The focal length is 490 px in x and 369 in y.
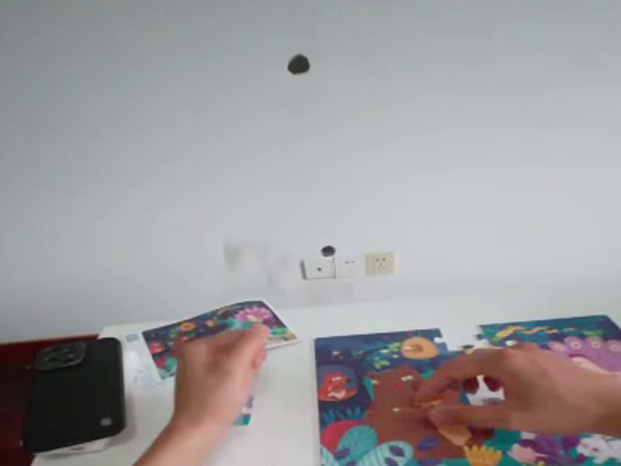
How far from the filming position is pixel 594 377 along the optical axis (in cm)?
30.2

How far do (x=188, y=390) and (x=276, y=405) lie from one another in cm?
11.1

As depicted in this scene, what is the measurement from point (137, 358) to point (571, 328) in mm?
456

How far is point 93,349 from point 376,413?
299 millimetres

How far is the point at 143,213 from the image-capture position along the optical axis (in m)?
1.526

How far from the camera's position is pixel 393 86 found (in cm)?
137.8

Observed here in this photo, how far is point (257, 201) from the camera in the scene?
1.422 meters

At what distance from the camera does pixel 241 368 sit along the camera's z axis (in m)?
0.343

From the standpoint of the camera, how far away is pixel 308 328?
1.504 metres

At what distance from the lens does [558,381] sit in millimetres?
307

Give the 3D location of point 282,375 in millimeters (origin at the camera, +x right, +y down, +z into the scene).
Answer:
(-28, 178, 452)

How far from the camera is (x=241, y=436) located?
378 mm

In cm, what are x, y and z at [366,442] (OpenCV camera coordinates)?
(4.6, 21.8, 35.4)

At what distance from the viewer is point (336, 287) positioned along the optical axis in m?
1.457

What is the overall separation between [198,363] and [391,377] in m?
0.188

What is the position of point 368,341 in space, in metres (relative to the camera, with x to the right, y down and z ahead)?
(0.060, 0.146, 0.497)
